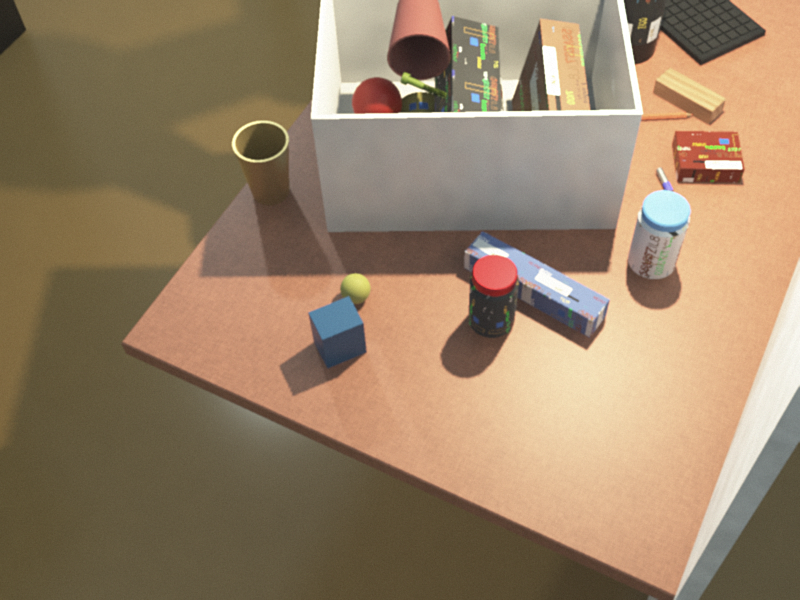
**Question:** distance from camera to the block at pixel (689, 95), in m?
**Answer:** The block at pixel (689, 95) appears at a camera distance of 1.50 m.

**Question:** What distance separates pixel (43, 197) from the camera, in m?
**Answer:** Pixel (43, 197) sits 2.38 m from the camera.

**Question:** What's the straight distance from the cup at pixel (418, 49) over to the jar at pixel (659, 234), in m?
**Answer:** The Euclidean distance from the cup at pixel (418, 49) to the jar at pixel (659, 234) measures 0.43 m.

